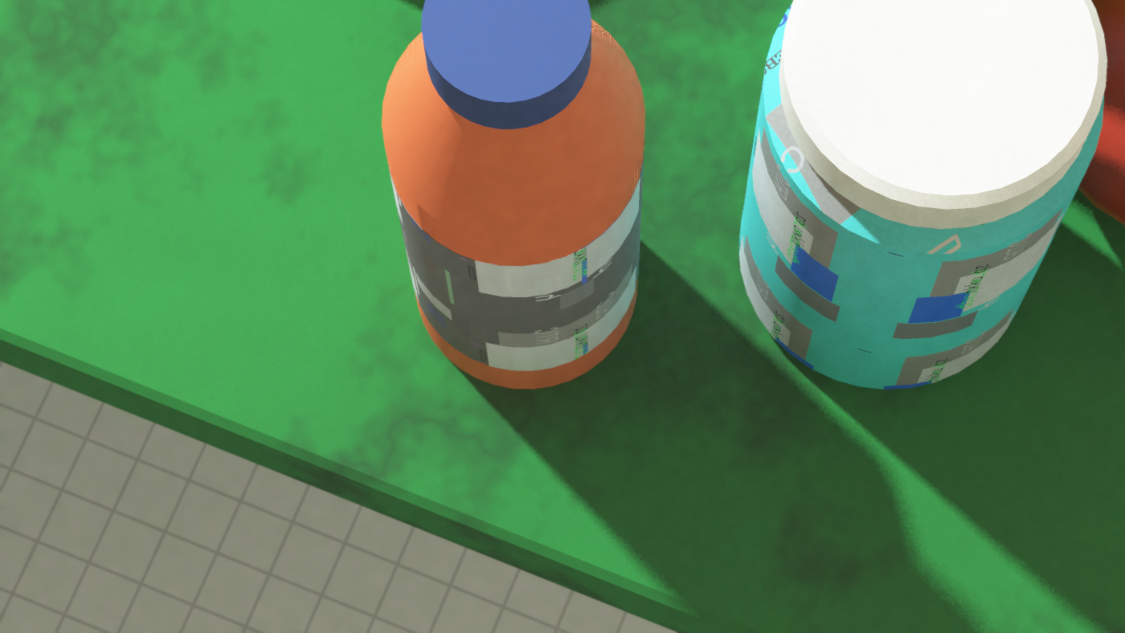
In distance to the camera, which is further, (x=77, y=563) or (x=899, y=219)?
(x=77, y=563)

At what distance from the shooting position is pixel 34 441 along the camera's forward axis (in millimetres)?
1501

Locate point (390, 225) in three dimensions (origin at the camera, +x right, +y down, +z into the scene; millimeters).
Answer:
(-39, -21, 624)

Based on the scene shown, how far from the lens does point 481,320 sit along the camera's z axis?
0.57 metres

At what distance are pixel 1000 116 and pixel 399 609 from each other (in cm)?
100.2

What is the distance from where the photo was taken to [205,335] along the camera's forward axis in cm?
61.7

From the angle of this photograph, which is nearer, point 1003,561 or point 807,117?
point 807,117

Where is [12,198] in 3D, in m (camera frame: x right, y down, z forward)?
(-0.127, -0.027, 0.627)

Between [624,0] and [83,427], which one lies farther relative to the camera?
[83,427]

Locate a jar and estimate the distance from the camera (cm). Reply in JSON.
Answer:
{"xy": [914, 176], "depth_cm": 49.8}

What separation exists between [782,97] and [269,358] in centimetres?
15.6

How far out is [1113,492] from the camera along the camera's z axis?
60.3 centimetres

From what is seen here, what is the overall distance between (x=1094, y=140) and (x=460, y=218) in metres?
0.12

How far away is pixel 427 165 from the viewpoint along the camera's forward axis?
0.51 m

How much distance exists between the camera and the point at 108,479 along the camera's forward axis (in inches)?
58.81

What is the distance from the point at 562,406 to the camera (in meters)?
0.61

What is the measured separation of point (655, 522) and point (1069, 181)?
135 mm

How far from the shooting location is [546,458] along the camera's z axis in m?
0.61
